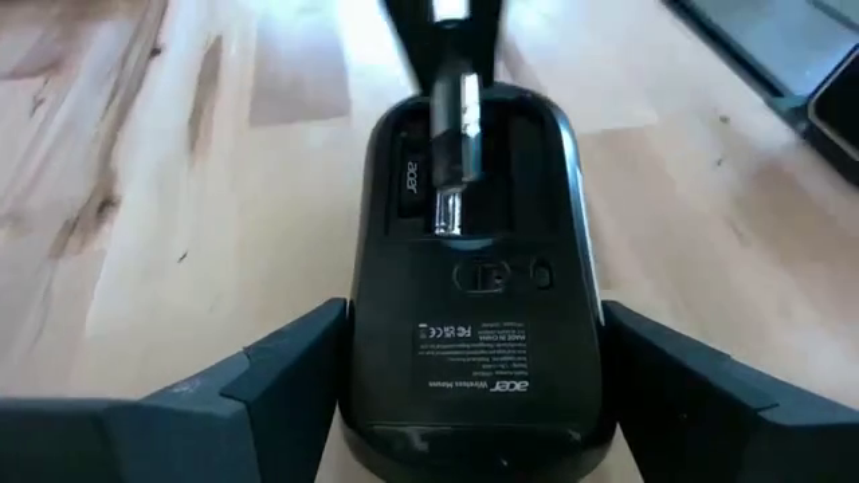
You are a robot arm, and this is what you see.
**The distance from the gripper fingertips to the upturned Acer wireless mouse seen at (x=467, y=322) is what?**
approx 0.019 metres

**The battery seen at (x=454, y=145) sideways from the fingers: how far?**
0.005 metres left, more or less.

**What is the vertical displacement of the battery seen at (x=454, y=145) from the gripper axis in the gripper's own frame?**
0.042 metres up.

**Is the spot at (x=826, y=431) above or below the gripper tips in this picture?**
In the picture, the spot at (x=826, y=431) is below the gripper tips.

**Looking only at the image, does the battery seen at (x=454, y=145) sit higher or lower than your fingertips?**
In the image, the battery seen at (x=454, y=145) appears higher than the fingertips.

